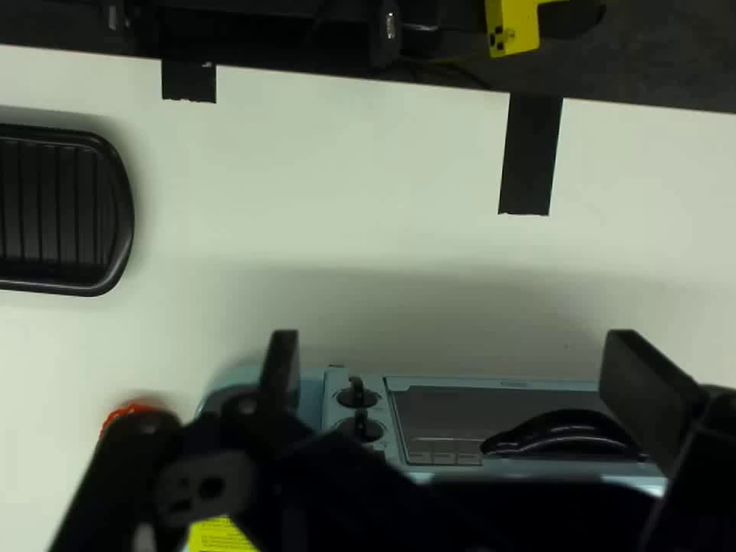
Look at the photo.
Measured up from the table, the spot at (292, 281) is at 0 millimeters.
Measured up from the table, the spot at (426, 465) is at 191 millimeters.
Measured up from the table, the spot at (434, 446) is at 168 millimeters.
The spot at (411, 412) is 112 millimeters above the table.
